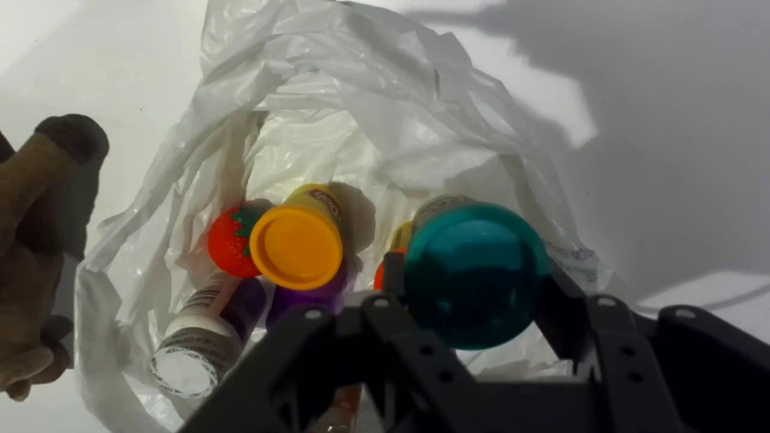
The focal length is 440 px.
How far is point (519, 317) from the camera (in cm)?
15.2
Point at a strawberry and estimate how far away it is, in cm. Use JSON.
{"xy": [231, 246], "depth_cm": 26.4}
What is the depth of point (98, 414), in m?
0.255
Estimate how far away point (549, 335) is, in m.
0.146
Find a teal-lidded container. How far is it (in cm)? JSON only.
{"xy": [476, 264], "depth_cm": 15.0}
